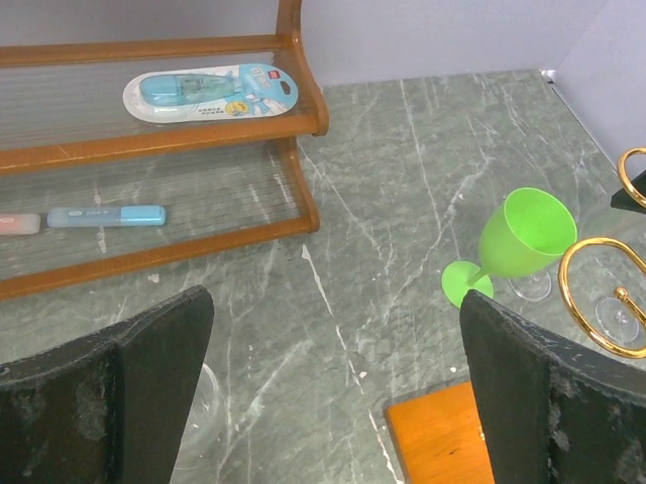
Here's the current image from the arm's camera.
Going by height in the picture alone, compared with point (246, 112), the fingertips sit lower.
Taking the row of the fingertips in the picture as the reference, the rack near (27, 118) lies above it.
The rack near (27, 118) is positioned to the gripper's left.
